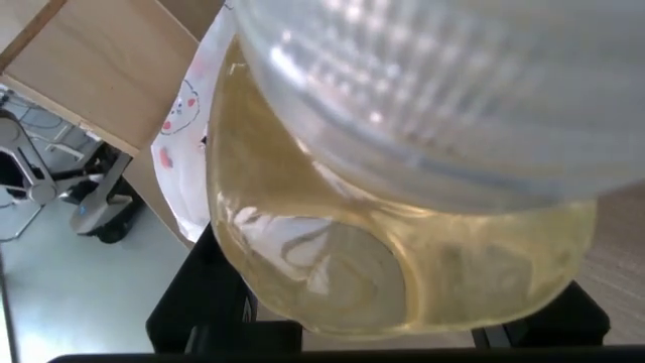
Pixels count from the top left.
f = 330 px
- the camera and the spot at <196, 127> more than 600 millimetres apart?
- nope
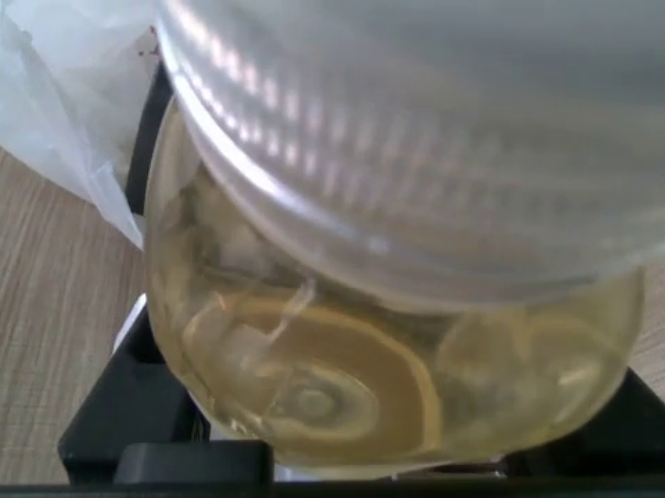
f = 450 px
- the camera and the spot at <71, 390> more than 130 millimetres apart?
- yep
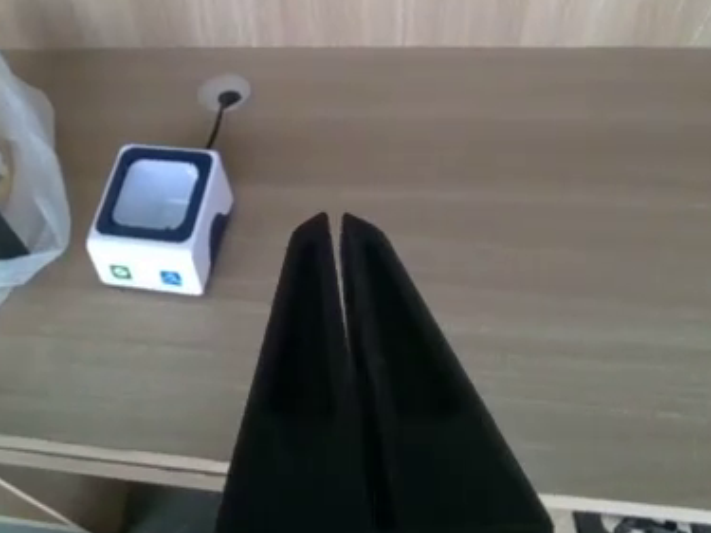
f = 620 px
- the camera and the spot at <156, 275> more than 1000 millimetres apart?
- nope
